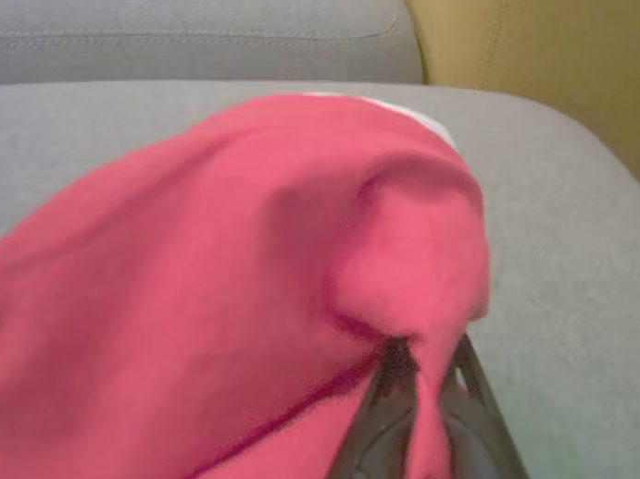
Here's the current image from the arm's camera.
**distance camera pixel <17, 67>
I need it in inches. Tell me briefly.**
In camera coordinates, pixel <17, 67> has a depth of 17.1 inches.

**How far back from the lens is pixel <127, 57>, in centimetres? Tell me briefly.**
The z-distance from the camera to pixel <127, 57> is 43.8 centimetres.

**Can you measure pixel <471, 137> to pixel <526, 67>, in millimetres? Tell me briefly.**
Pixel <471, 137> and pixel <526, 67> sit about 150 millimetres from each other.

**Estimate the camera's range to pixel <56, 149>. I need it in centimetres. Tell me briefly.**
Pixel <56, 149> is at a depth of 27.6 centimetres.

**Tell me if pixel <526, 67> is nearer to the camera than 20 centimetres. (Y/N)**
N

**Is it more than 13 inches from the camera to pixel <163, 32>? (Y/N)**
Y

